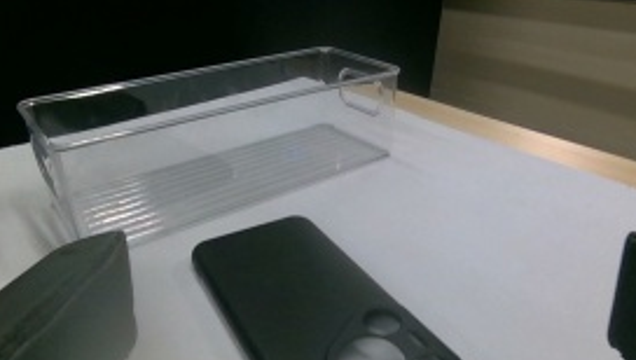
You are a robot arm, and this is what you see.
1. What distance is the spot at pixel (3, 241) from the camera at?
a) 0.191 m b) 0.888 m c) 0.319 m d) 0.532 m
c)
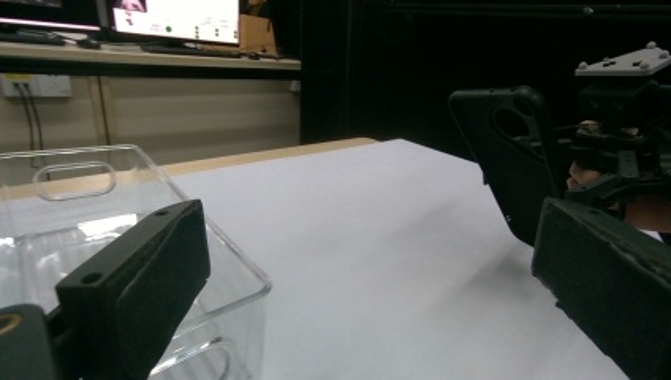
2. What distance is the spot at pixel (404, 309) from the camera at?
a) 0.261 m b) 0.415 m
a)
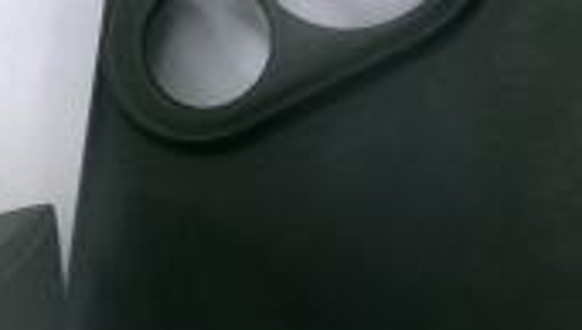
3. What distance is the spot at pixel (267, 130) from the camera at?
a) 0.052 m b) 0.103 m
b)
